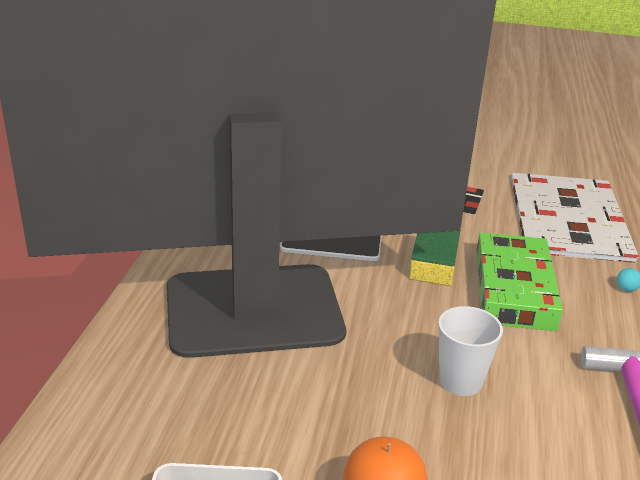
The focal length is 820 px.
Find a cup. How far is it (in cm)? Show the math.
Pixel: (464, 358)
Endpoints: (471, 307), (471, 395)
Size in pixels = 395 - 307 = 88 px
Real size ≈ 10.1 cm
Depth = focal length * real size / size in pixels = 820 * 10.1 / 88 = 94.1 cm
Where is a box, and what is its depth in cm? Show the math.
Pixel: (518, 281)
Endpoints: (478, 278), (556, 285)
Size in pixels = sqrt((556 - 478)^2 + (285 - 278)^2) = 78 px
Real size ≈ 10.1 cm
Depth = focal length * real size / size in pixels = 820 * 10.1 / 78 = 106.2 cm
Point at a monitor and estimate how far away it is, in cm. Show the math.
Pixel: (240, 141)
Endpoints: (14, 179), (467, 179)
Size in pixels = 467 - 14 = 453 px
Real size ≈ 53.0 cm
Depth = focal length * real size / size in pixels = 820 * 53.0 / 453 = 95.9 cm
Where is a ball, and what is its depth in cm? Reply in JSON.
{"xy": [628, 279], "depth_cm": 112.3}
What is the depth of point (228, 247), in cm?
119.5
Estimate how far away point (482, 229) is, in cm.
126.8
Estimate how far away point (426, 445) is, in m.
0.885
